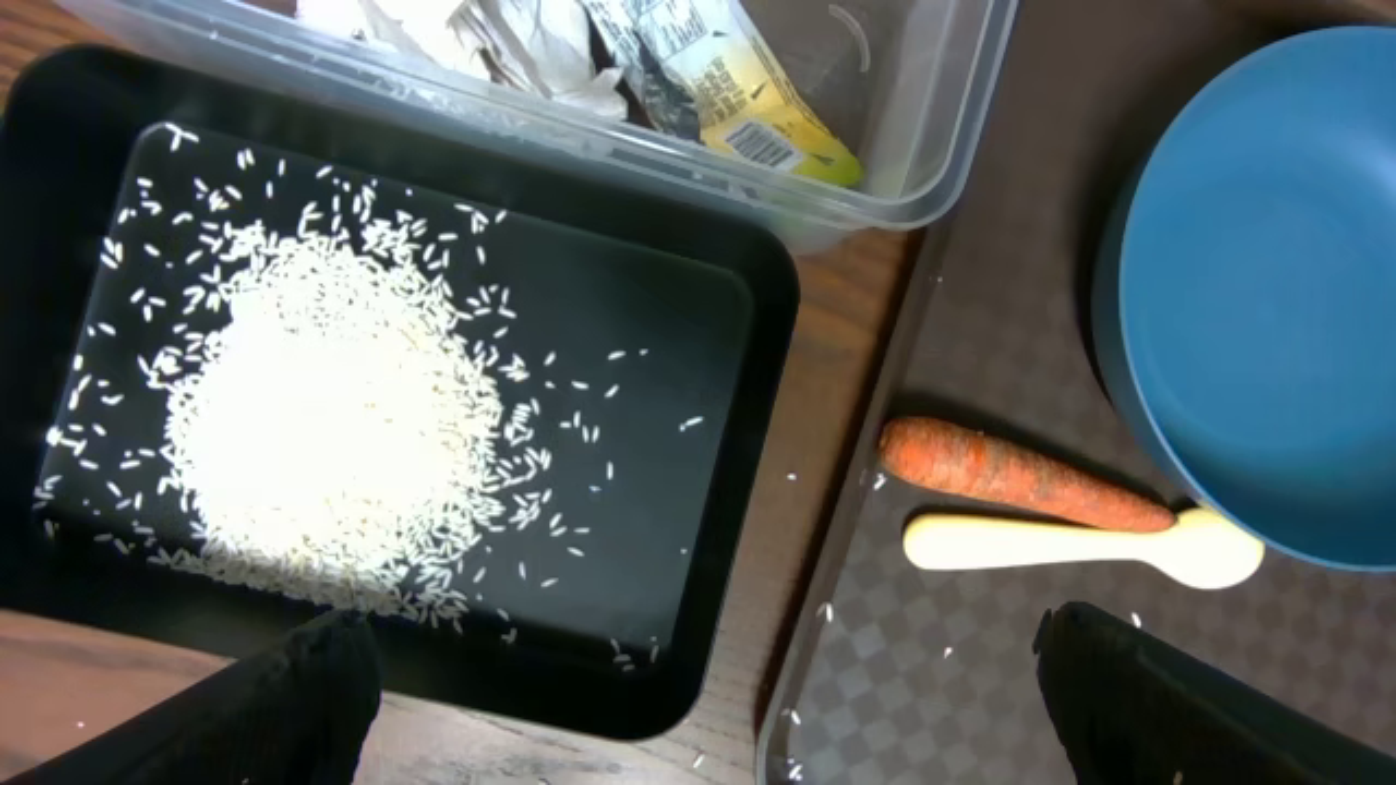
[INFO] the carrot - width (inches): 0.8
